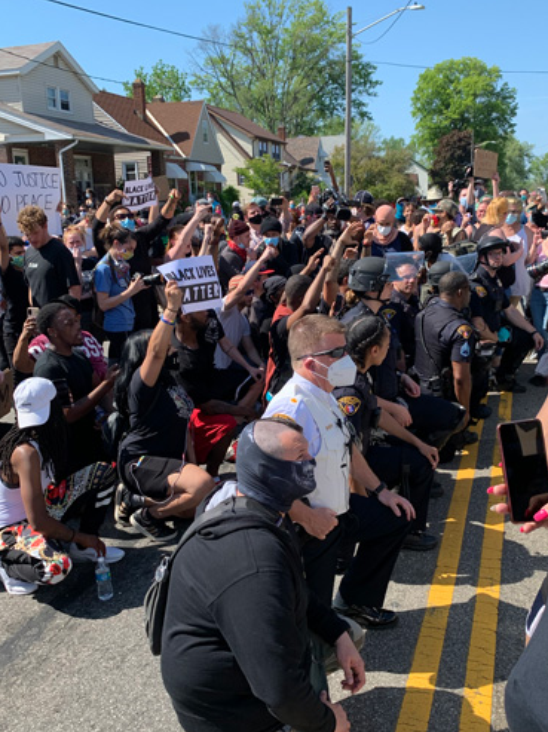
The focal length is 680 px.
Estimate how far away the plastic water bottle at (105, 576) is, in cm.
422.7
